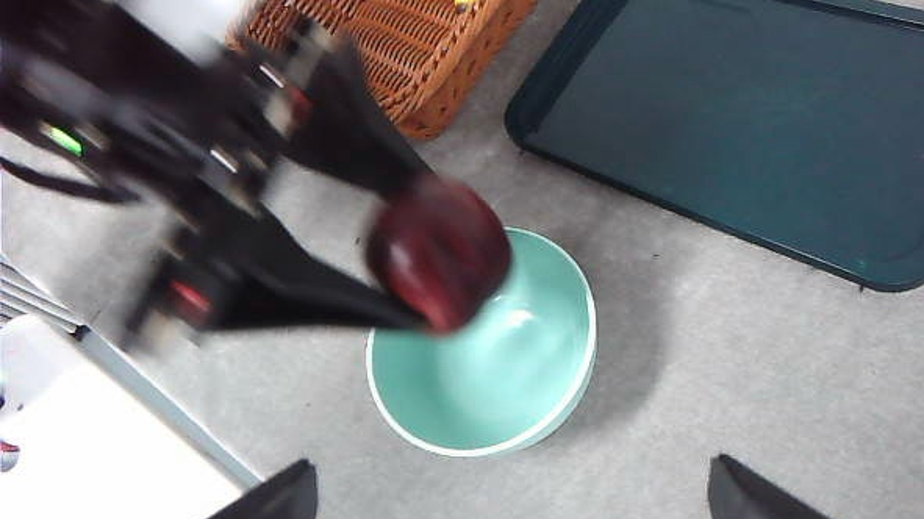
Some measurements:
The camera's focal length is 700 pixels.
Relative to the jaws, the side-to-side position of the dark green tray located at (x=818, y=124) is 16.6 centimetres right.
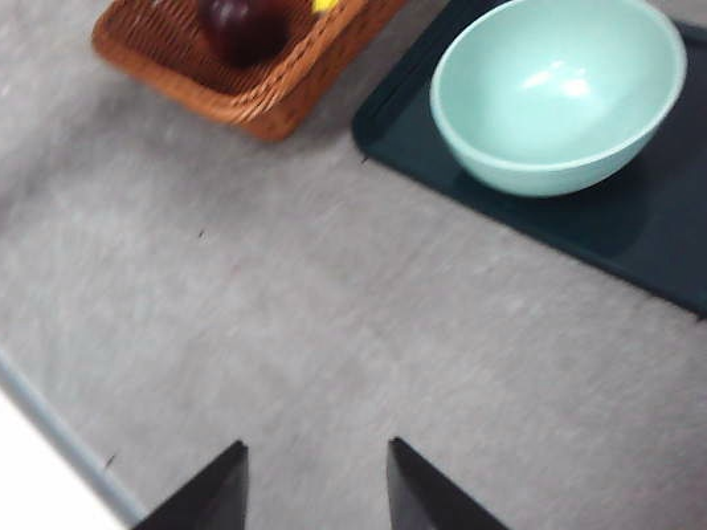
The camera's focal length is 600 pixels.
Relative to the jaws, the side-to-side position of the teal bowl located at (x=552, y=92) is 14.2 centimetres right.
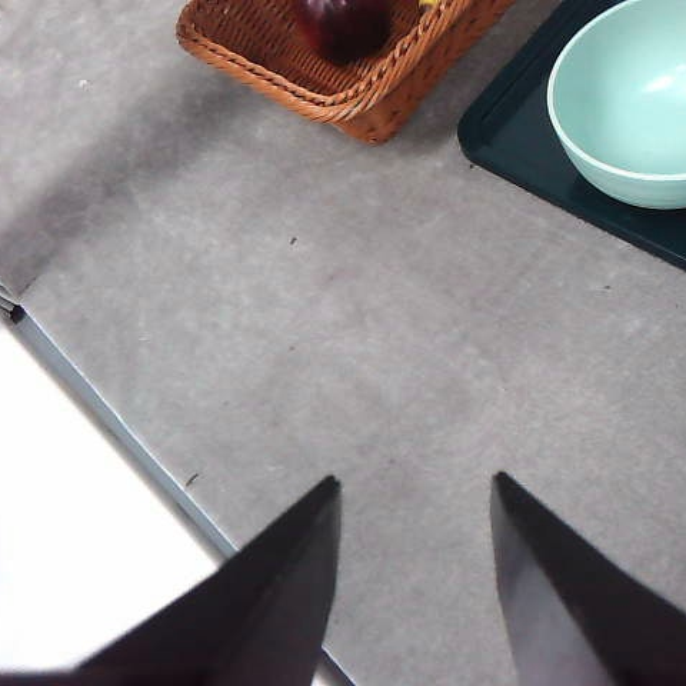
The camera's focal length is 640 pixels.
Relative to the jaws, the side-to-side position of the wicker basket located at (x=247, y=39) is 12.0 centimetres left.
